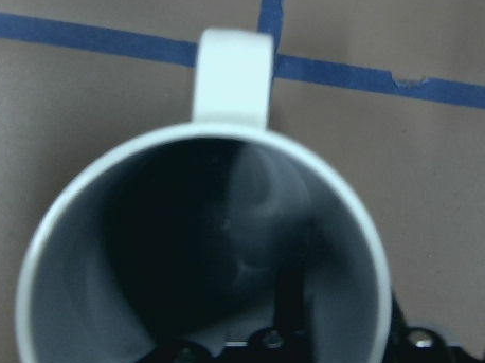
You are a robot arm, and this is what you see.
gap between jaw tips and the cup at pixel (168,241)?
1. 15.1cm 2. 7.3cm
2. 7.3cm
